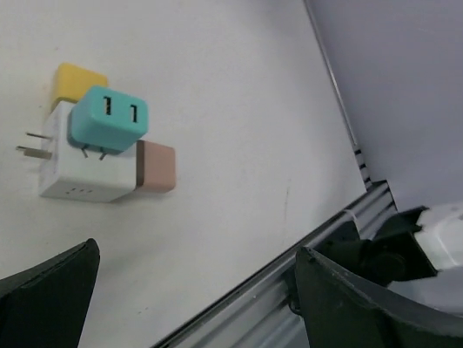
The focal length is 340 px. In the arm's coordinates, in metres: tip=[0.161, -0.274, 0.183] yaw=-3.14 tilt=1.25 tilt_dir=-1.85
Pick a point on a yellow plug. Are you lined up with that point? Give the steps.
Yellow plug: pixel (73, 80)
Spot straight below the gripper: (65, 274)
Gap right in the image ≈ -0.025 m, ignoring height (the point only appears right of the landing spot because of the viewpoint)
Gap up in the image ≈ 0.149 m
Image right, in the arm's axes = (cos(yaw), sin(yaw)) = (cos(-3.14), sin(-3.14)) = (-1.000, -0.002)
Image up, in the arm's axes = (-sin(yaw), cos(yaw)) = (0.002, -1.000)
Move = gap right * image right + gap up * image up = -0.025 * (-1.000, -0.002) + 0.149 * (0.002, -1.000) = (0.025, -0.149) m
Goal = tip + move = (0.161, -0.274) + (0.025, -0.149) = (0.186, -0.423) m
Distance to move = sqrt(0.025^2 + (-0.149)^2) = 0.151 m
Lined up (within 0.02 m)? 0.151 >= 0.02, so no
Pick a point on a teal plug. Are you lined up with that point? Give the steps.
Teal plug: pixel (108, 121)
Spot straight below the gripper: (65, 274)
Gap right in the image ≈ -0.019 m, ignoring height (the point only appears right of the landing spot because of the viewpoint)
Gap up in the image ≈ 0.086 m
Image right, in the arm's axes = (cos(yaw), sin(yaw)) = (cos(-3.14), sin(-3.14)) = (-1.000, -0.002)
Image up, in the arm's axes = (-sin(yaw), cos(yaw)) = (0.002, -1.000)
Move = gap right * image right + gap up * image up = -0.019 * (-1.000, -0.002) + 0.086 * (0.002, -1.000) = (0.019, -0.086) m
Goal = tip + move = (0.161, -0.274) + (0.019, -0.086) = (0.180, -0.360) m
Distance to move = sqrt(0.019^2 + (-0.086)^2) = 0.088 m
Lined up (within 0.02 m)? 0.088 >= 0.02, so no
